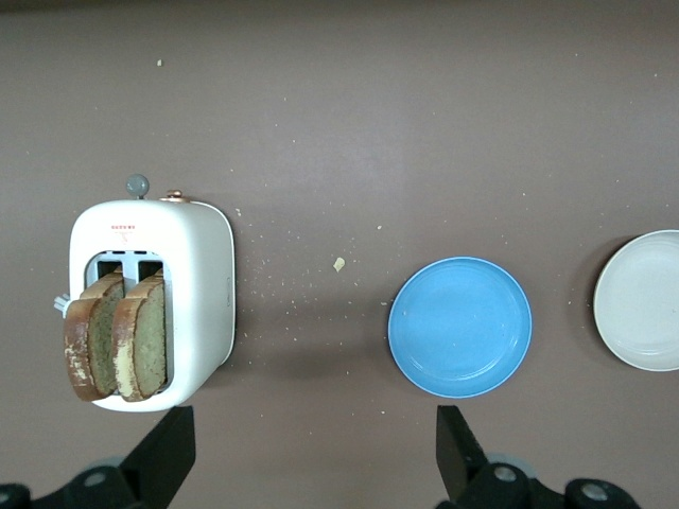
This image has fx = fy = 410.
**Question:** Is the blue plate at (460, 326) too wide relative to a 8.8 cm gripper opening? Format: JSON
**Answer:** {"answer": true}

**Question:** Across the image, toward the slice at (88, 320), which way does the blue plate at (460, 326) need to go? Left or right? Format: JSON
**Answer:** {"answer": "left"}

**Question:** The slice at (88, 320) is the target. Does the blue plate at (460, 326) need to go farther from the camera or closer to it to reach it? Answer with one word. Format: JSON
**Answer:** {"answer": "closer"}

